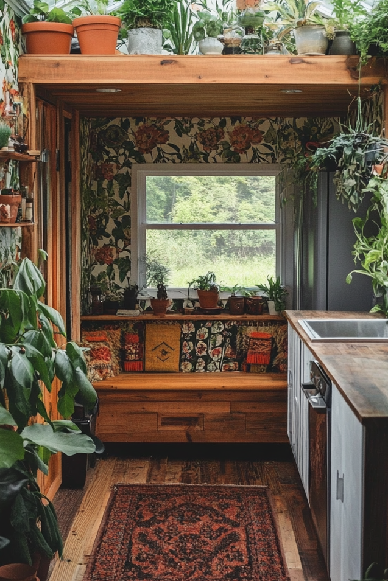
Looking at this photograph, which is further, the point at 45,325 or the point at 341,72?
the point at 341,72

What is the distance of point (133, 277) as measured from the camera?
5.29m

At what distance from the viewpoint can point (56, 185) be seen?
14.2ft

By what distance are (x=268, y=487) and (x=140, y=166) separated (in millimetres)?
2419

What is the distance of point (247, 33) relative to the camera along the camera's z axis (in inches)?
155

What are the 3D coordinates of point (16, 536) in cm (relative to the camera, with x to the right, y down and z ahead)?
(-62, 86, 255)

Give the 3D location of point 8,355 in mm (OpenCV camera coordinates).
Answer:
(-696, 245, 2747)

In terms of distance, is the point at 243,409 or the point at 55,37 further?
the point at 243,409

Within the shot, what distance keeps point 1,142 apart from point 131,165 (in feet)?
6.68

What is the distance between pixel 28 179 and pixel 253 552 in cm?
210

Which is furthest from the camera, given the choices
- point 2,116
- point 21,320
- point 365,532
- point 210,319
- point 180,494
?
point 210,319

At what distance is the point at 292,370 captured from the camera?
13.6 ft

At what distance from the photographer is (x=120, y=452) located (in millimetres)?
4773

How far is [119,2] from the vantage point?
13.9ft

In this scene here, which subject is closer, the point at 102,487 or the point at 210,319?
the point at 102,487

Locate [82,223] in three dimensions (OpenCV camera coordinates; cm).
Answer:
(-78, -47, 509)

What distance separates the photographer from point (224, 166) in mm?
5220

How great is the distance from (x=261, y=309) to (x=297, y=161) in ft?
3.48

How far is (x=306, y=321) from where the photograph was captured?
12.6 ft

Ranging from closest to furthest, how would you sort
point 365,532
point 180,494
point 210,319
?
point 365,532 < point 180,494 < point 210,319

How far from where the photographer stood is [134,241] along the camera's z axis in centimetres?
527

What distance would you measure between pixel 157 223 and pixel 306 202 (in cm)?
115

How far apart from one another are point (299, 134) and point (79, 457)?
2716 mm
